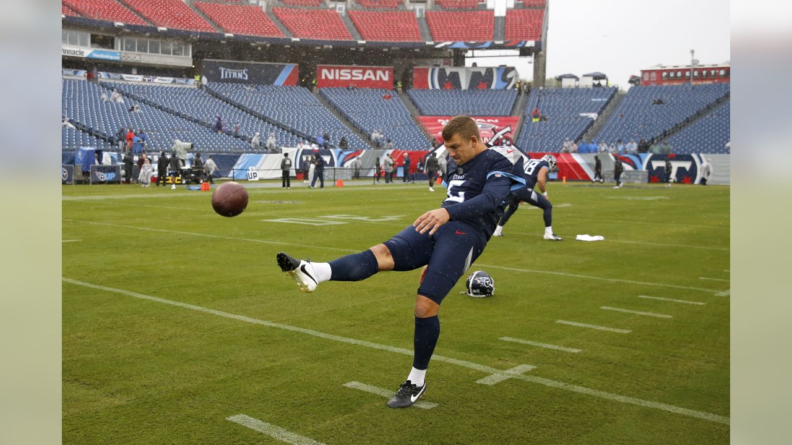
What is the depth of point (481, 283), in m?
7.480
